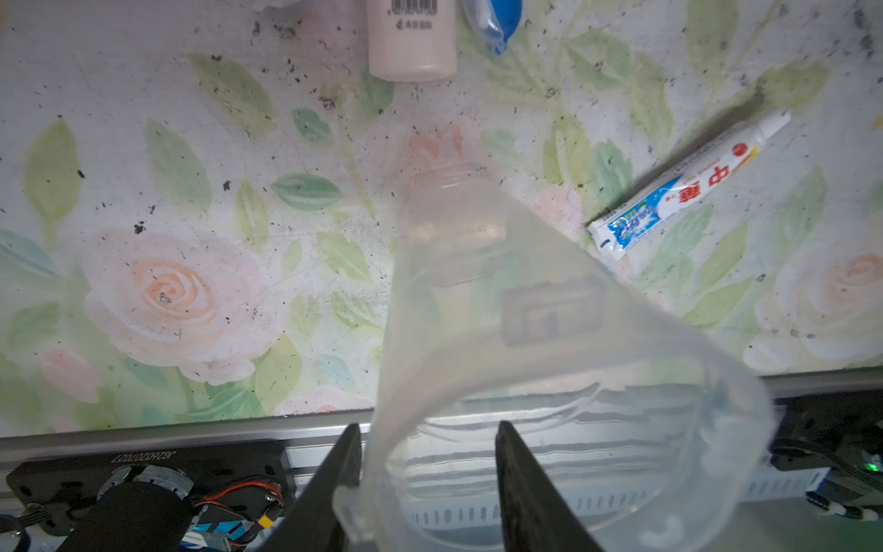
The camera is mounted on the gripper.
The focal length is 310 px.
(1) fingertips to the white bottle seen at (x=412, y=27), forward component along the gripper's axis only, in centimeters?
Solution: Roughly 9.1 centimeters ahead of the tips.
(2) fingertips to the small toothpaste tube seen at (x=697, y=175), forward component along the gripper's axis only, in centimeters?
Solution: Roughly 10.5 centimeters ahead of the tips.
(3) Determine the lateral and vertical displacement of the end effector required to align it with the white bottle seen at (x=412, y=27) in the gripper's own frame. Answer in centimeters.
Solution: To line the gripper up with the white bottle seen at (x=412, y=27) in its own frame, it should move 0.8 centimeters left and 11.3 centimeters up.
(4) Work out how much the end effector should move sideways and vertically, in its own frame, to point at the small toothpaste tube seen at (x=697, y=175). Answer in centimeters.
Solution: The sideways and vertical offset from the gripper's axis to the small toothpaste tube seen at (x=697, y=175) is 14.1 centimeters right and 5.5 centimeters up.
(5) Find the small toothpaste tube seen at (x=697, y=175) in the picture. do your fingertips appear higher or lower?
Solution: In the picture, the fingertips appear lower than the small toothpaste tube seen at (x=697, y=175).
